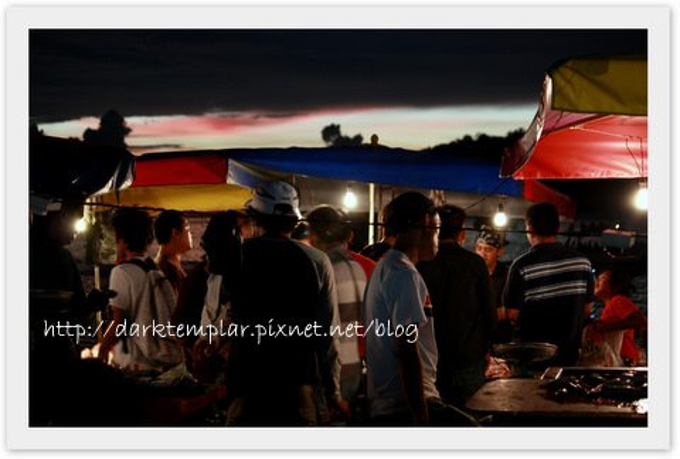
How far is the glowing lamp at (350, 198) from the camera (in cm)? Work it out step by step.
Edges: (349, 186), (349, 210)
Actual span ≈ 24.6 cm
Span in pixels = 210 - 186 = 24 px
Focal length ≈ 970 px
Depth = focal length × actual span / span in pixels = 970 × 24.6 / 24 = 994.2 cm
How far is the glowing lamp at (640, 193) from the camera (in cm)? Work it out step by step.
Edges: (641, 180), (641, 211)
Actual span ≈ 27.2 cm
Span in pixels = 211 - 180 = 31 px
Depth = focal length × actual span / span in pixels = 970 × 27.2 / 31 = 851.1 cm
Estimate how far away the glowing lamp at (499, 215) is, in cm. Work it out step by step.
Edges: (500, 203), (500, 228)
Actual span ≈ 26.0 cm
Span in pixels = 228 - 203 = 25 px
Depth = focal length × actual span / span in pixels = 970 × 26.0 / 25 = 1008.8 cm
